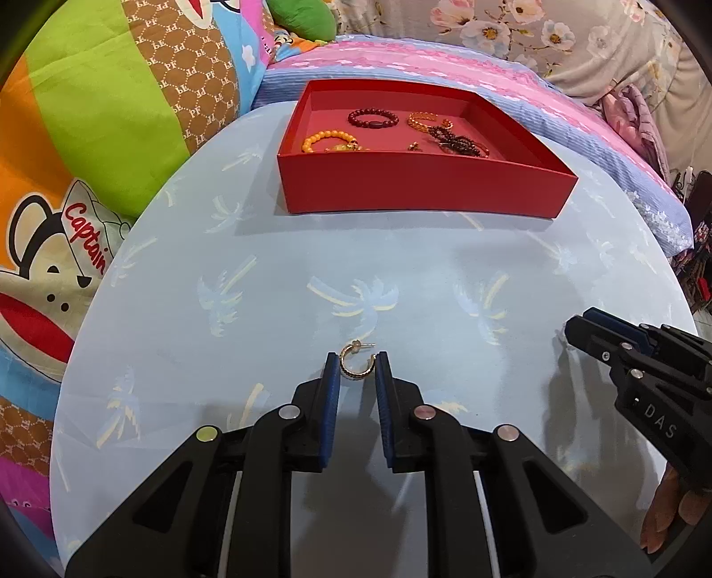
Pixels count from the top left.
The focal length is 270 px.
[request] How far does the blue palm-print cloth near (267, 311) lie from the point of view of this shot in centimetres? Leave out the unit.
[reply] 14.7
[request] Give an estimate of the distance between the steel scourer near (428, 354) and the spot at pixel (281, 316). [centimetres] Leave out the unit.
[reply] Not visible.
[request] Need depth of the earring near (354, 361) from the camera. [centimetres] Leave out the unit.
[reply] 13.3
